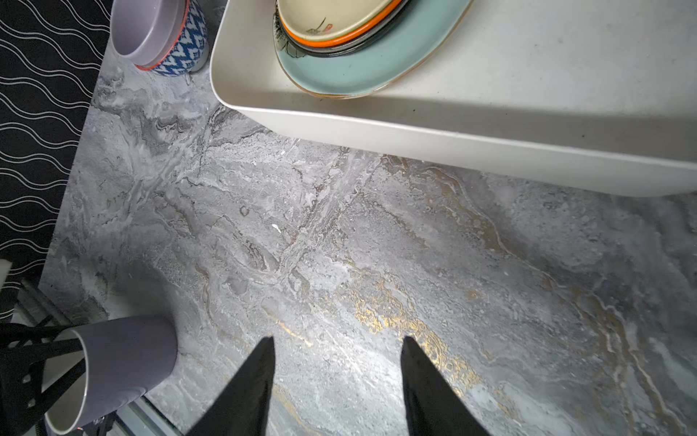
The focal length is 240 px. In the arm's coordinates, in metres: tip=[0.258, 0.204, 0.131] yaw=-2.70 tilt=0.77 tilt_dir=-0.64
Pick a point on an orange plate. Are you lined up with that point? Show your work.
Orange plate: pixel (337, 41)
Where the gripper would land, going straight down: (394, 302)
Gap right in the picture ≈ -0.025 m
Gap up in the picture ≈ 0.199 m
Picture right, in the arm's axes = (cos(yaw), sin(yaw)) = (cos(-2.70), sin(-2.70)) = (-0.904, -0.427)
Picture up, in the arm's axes = (-sin(yaw), cos(yaw)) = (0.427, -0.904)
Move = gap right · picture right + gap up · picture up = -0.025 · (-0.904, -0.427) + 0.199 · (0.427, -0.904) = (0.108, -0.169) m
New position = tip + move = (0.258, 0.204) + (0.108, -0.169) = (0.366, 0.035) m
Distance to move = √(0.108² + (-0.169)²) = 0.201 m
Lined up (within 0.02 m)? 0.201 ≥ 0.02, so no
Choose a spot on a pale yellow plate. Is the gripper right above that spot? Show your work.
Pale yellow plate: pixel (318, 20)
Where the gripper would land, going straight down: (394, 302)
Gap right in the picture ≈ -0.047 m
Gap up in the picture ≈ 0.236 m
Picture right, in the arm's axes = (cos(yaw), sin(yaw)) = (cos(-2.70), sin(-2.70)) = (-0.904, -0.427)
Picture up, in the arm's axes = (-sin(yaw), cos(yaw)) = (0.427, -0.904)
Move = gap right · picture right + gap up · picture up = -0.047 · (-0.904, -0.427) + 0.236 · (0.427, -0.904) = (0.143, -0.193) m
New position = tip + move = (0.258, 0.204) + (0.143, -0.193) = (0.401, 0.011) m
Distance to move = √(0.143² + (-0.193)²) = 0.240 m
Lined up (within 0.02 m)? 0.240 ≥ 0.02, so no
